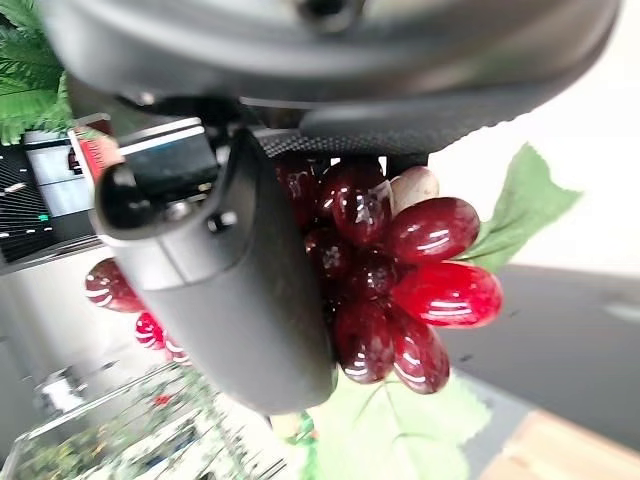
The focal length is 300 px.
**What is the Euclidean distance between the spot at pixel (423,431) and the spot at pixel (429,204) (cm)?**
17.5 centimetres

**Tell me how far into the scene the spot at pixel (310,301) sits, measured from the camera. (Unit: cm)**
7.2 centimetres

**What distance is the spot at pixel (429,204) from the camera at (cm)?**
8.8 centimetres

